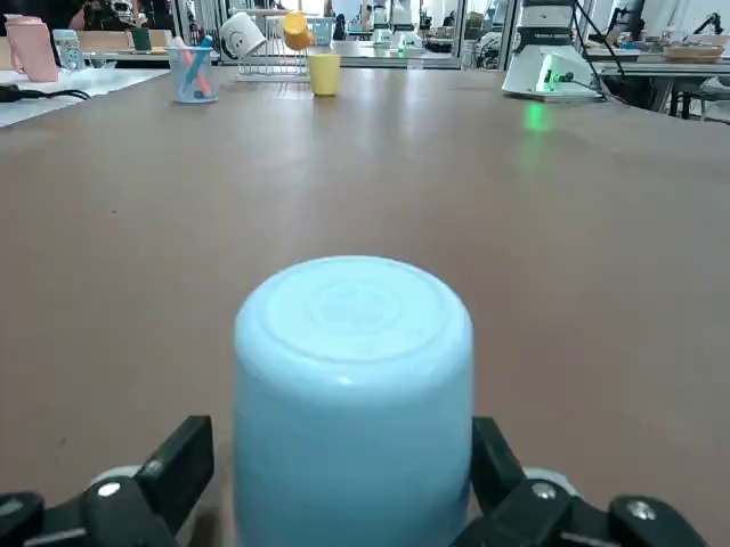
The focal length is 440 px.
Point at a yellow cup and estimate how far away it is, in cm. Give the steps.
Location: (323, 63)
Endpoints: (310, 74), (339, 74)
Span in pixels = 339 - 310 = 29 px
True span: about 6.3 cm
Distance = focal length * true span / span in pixels = 440 * 6.3 / 29 = 95.6 cm
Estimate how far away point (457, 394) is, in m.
0.105
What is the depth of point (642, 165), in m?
0.540
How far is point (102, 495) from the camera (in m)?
0.094
